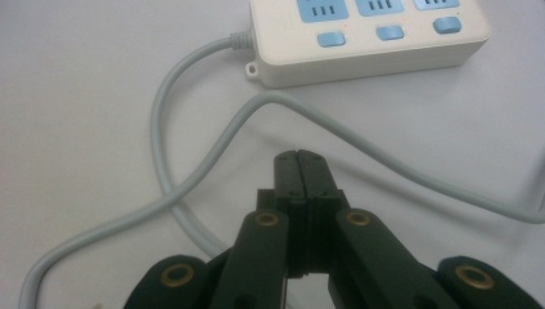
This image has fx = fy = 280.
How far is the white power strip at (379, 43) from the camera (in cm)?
19.6
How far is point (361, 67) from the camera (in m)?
0.198
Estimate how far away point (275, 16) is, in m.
0.194
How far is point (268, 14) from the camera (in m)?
0.194
